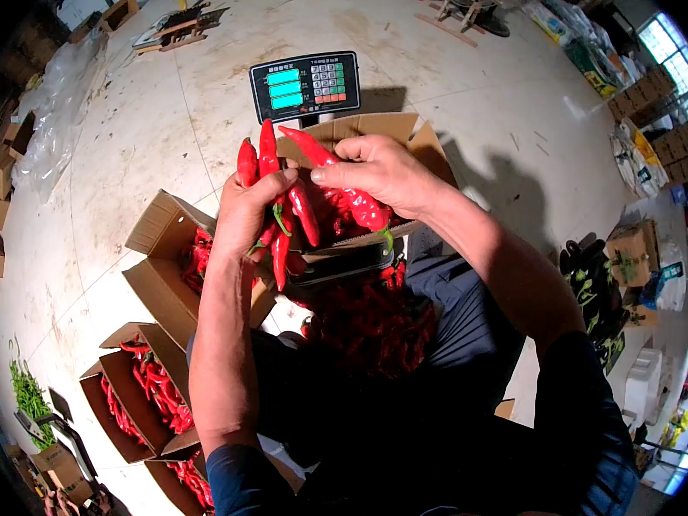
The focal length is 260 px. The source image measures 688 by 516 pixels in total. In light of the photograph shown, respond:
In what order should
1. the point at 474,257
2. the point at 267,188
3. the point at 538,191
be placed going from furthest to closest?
the point at 538,191, the point at 474,257, the point at 267,188

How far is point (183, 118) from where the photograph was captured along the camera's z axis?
777 millimetres

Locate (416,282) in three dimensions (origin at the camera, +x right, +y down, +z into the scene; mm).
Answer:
(180, 61, 637)

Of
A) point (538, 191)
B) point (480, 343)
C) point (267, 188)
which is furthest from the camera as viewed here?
point (538, 191)

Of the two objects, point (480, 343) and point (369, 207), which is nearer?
point (369, 207)

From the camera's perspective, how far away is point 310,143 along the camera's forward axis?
0.799ft

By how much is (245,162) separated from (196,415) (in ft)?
1.014

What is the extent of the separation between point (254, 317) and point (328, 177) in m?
0.364

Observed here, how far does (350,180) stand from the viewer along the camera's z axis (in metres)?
0.237

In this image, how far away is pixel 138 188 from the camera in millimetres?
774

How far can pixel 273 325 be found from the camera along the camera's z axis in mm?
757

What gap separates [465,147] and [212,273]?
93.4cm

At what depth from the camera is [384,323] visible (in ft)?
2.188

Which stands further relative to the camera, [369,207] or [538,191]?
[538,191]

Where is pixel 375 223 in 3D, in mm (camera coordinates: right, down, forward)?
(32, -35, 264)

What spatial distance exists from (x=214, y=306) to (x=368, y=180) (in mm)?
211

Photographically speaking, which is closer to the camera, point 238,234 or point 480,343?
point 238,234

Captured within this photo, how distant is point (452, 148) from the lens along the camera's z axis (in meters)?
0.837

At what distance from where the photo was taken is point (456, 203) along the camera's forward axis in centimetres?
24.1

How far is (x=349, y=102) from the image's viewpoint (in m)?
0.525

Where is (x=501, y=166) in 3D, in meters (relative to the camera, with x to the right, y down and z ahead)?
(0.610, -0.356, 0.846)

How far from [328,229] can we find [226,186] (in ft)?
1.116

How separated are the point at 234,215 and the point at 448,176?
371mm
